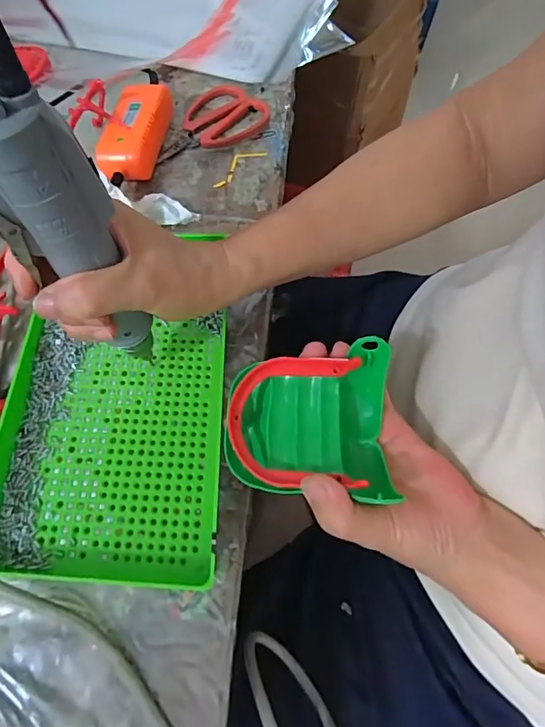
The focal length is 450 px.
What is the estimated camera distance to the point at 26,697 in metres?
0.276

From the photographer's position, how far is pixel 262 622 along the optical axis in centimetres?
41.8

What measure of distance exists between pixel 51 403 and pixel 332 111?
2.691 feet

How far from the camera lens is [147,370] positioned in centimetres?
34.2

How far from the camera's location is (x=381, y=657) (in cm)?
41.4

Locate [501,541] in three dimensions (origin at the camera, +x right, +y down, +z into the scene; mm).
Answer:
(128, 98, 295)

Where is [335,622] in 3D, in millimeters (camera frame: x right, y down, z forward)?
(48, 208, 423)

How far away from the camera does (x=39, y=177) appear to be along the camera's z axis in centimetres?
15.8

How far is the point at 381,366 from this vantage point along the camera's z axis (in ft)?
0.972

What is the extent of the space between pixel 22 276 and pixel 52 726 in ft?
0.812

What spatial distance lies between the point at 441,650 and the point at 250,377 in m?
0.280

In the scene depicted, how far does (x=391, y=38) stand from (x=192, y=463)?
930 mm

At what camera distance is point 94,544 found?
299 millimetres

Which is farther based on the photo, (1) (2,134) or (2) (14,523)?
(2) (14,523)

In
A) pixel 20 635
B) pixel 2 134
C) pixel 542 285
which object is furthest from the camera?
pixel 20 635

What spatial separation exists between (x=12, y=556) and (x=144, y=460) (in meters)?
0.095

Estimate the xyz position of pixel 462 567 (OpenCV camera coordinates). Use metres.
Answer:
(0.104, 0.111, 0.291)

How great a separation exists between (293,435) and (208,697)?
15.3cm

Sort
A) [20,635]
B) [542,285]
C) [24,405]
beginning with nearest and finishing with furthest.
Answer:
[542,285] < [20,635] < [24,405]

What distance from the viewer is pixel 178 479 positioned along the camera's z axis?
1.038 ft

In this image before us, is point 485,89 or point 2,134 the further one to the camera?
point 485,89

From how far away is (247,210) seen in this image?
1.375 feet

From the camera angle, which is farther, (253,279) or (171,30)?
(171,30)
